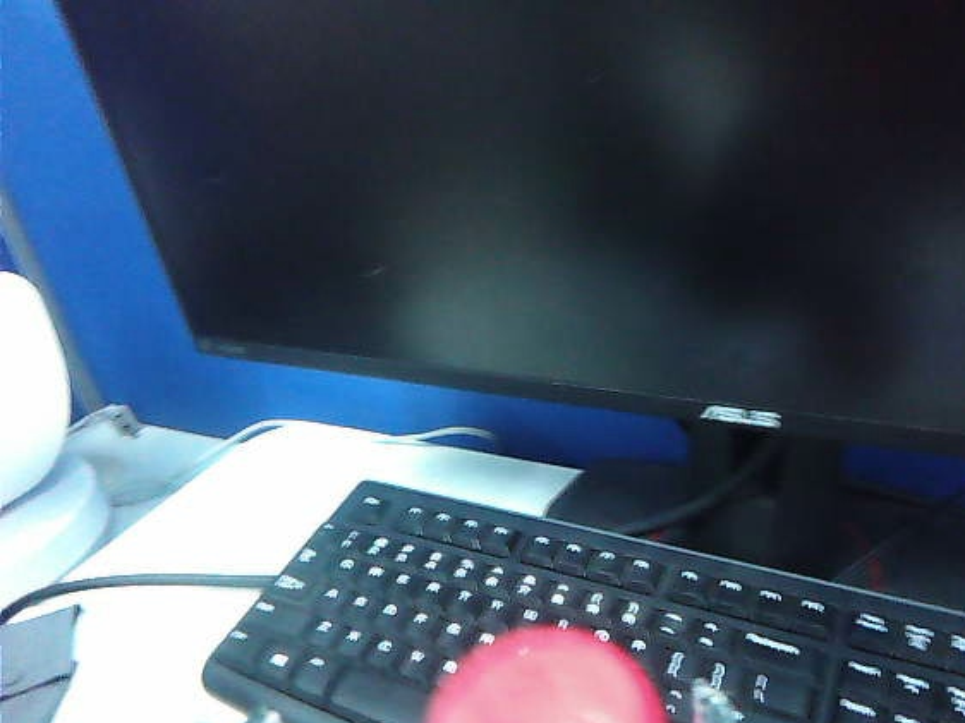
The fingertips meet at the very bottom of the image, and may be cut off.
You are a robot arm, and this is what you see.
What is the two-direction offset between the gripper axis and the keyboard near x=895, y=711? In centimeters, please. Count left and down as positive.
(-14.5, 19.5)
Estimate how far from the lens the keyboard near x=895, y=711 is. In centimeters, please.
32.5
